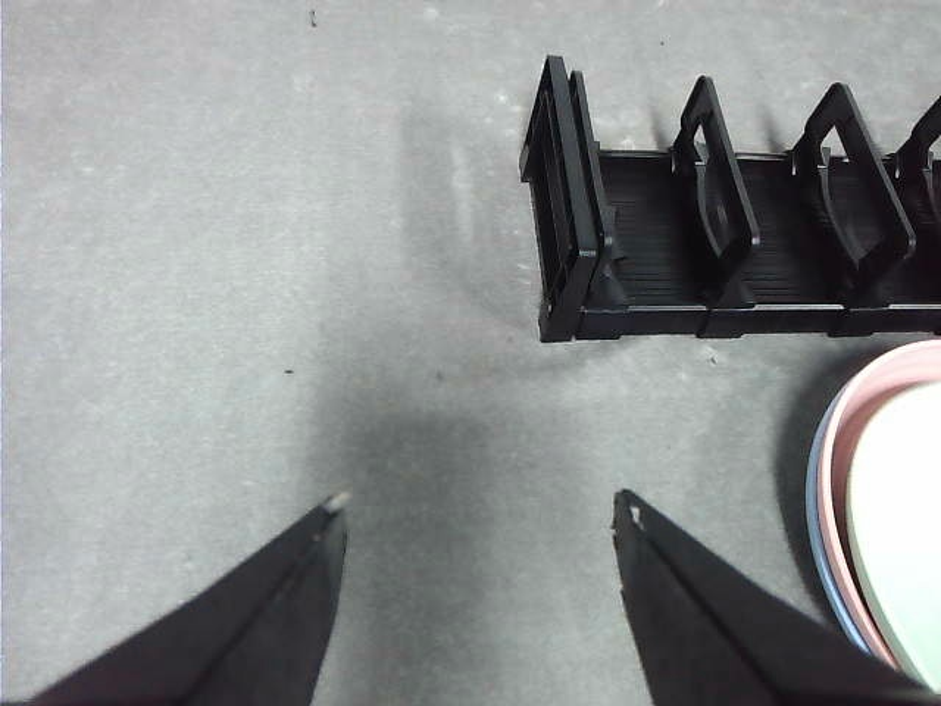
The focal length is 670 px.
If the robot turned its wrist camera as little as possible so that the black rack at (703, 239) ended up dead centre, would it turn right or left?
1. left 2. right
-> 2. right
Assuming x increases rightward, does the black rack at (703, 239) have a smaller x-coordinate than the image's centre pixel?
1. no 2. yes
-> 1. no
